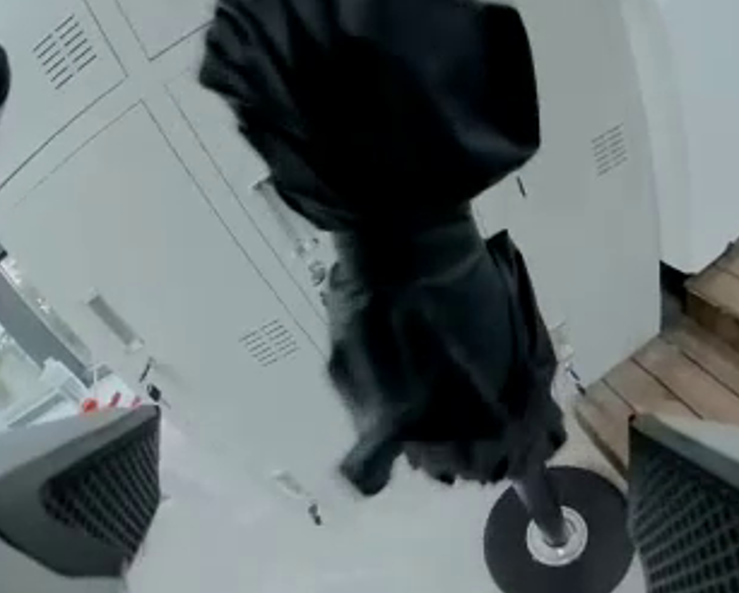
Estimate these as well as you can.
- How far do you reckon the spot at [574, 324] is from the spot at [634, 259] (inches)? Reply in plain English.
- About 6.5 inches, straight-line.
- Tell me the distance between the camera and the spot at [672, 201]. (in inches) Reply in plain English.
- Around 19.0 inches.
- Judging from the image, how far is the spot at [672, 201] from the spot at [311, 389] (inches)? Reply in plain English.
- The distance is about 26.3 inches.
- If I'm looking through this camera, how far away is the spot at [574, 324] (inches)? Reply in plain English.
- Close to 23.8 inches.
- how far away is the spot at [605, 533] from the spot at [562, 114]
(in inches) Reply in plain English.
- Somewhere around 26.4 inches.
